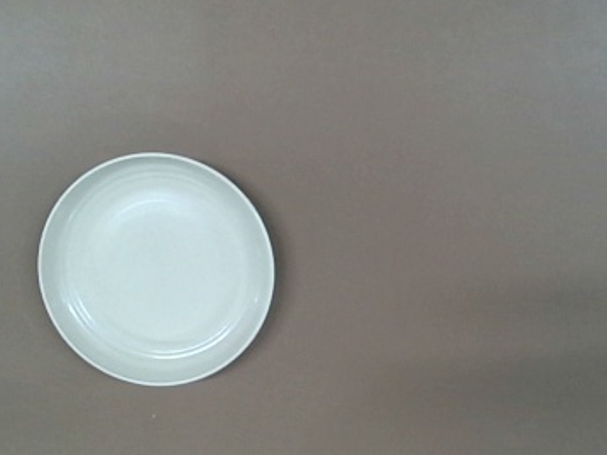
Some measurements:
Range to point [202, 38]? 54.2 cm
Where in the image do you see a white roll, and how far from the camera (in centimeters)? not in frame
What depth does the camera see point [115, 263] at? 56.1 cm
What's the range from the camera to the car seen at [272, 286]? car not visible
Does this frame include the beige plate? yes
